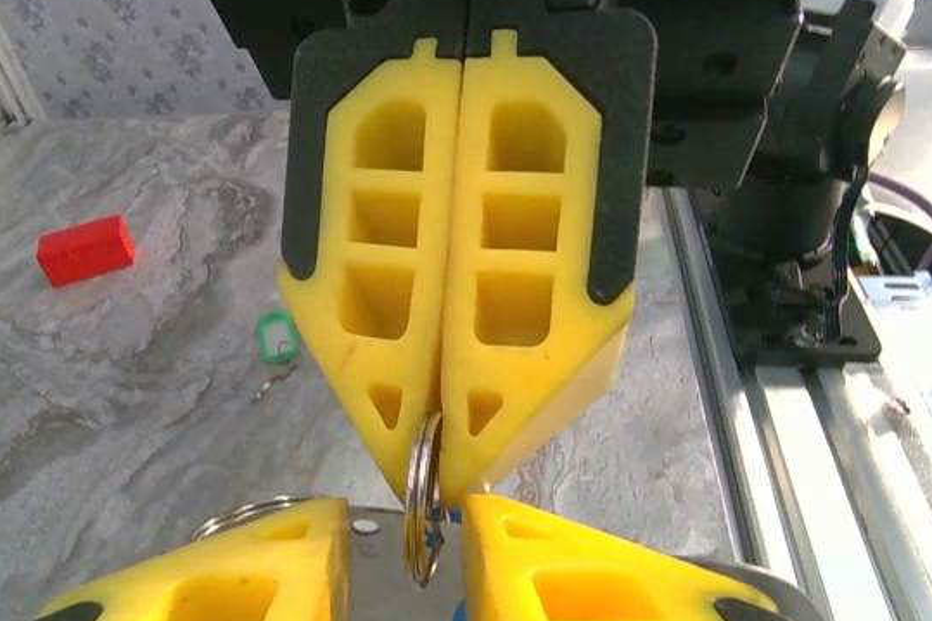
gripper opening for the red block: 3.9 cm
farthest of the red block and the green key: the red block
the red block tip-to-tip length: 6.5 cm
